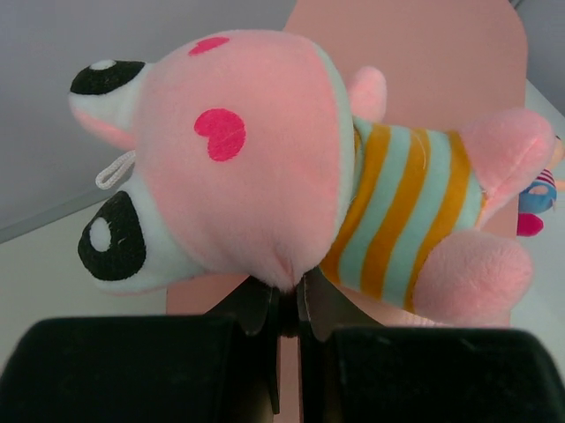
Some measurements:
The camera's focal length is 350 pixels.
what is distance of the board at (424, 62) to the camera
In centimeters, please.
approximately 24.3 centimeters
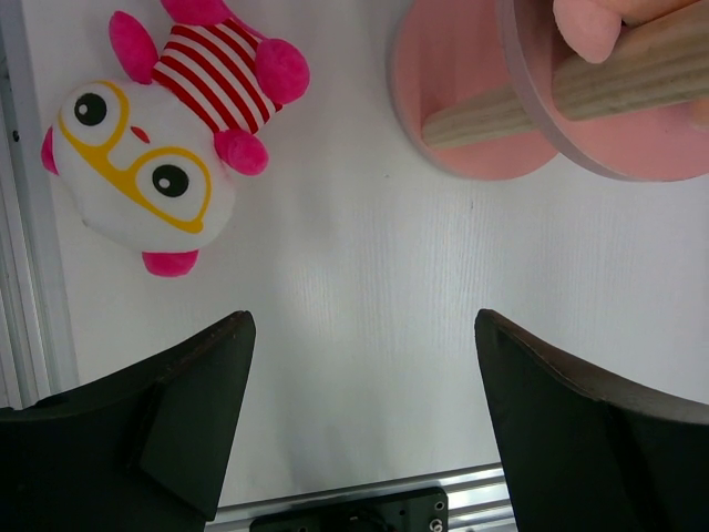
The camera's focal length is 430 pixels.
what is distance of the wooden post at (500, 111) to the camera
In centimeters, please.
approximately 24.2 centimeters
